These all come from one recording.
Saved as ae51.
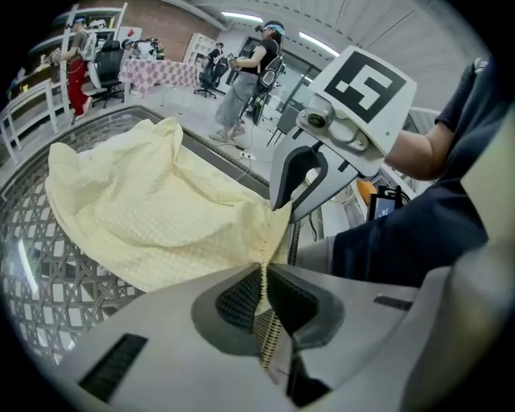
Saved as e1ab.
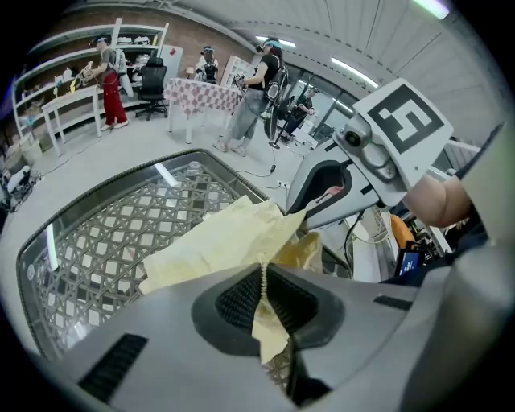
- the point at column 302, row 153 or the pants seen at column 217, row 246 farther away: the point at column 302, row 153
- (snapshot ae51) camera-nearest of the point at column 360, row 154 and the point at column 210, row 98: the point at column 360, row 154
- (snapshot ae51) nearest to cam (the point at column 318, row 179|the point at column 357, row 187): the point at column 318, row 179
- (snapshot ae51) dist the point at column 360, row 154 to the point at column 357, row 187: 128.9 centimetres
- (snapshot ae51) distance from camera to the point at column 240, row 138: 182.6 centimetres
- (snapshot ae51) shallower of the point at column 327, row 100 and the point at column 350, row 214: the point at column 327, row 100
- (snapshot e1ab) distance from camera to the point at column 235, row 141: 198.5 centimetres
